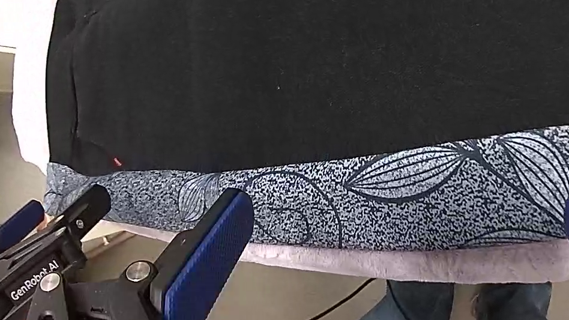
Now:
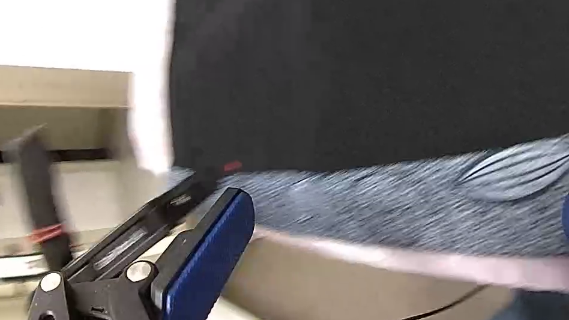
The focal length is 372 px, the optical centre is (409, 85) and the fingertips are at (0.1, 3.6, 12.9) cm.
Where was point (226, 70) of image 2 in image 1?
[116, 56]
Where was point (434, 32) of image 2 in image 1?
[332, 34]
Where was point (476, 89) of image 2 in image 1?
[370, 92]
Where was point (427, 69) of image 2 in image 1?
[323, 69]
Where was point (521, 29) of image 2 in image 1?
[418, 40]
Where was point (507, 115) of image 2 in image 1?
[397, 121]
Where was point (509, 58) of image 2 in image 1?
[404, 66]
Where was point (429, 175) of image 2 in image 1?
[322, 175]
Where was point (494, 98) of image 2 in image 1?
[386, 102]
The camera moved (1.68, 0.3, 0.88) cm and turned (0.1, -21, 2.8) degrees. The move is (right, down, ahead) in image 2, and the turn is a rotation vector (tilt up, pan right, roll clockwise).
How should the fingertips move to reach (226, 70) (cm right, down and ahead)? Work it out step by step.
Same point in image 1: (116, 56)
Lens distortion: too large to triangulate
Depth by eye ≈ 28.9 cm
Right of the camera ≈ -15.6 cm
Down from the camera ≈ -1.3 cm
From the fingertips = (right, down, depth) − fingertips = (-15.6, -1.3, 28.9) − (0.1, 3.6, 12.9) = (-15.7, -4.9, 16.0) cm
Between the fingers? no
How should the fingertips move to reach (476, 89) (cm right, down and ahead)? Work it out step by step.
Same point in image 1: (370, 92)
Lens distortion: small
Corrected for the turn = (370, 92) rotated by (-0.1, 21, -2.8) degrees = (509, 91)
Shift in x = 509 − 476 = 33 px
Pixels from centre = 509 − 409 = 100 px
Depth = (focal length × move right − pixels from centre × move ahead) ÷ shift = (372 × 1.68 − 100 × 0.88) ÷ 33 = (624.96 − 88) ÷ 33 = 536.96 ÷ 33 = 16.3 cm
Right of the camera = (x − centre x) × depth ÷ focal length = (476 − 409) × 16.3 ÷ 372 = 2.9 cm
Down from the camera = (y − centre y) × depth ÷ focal length = (89 − 85) × 16.3 ÷ 372 = 0.2 cm
From the fingertips = (right, down, depth) − fingertips = (2.9, 0.2, 16.3) − (0.1, 3.6, 12.9) = (2.8, -3.4, 3.4) cm
Between the fingers? no
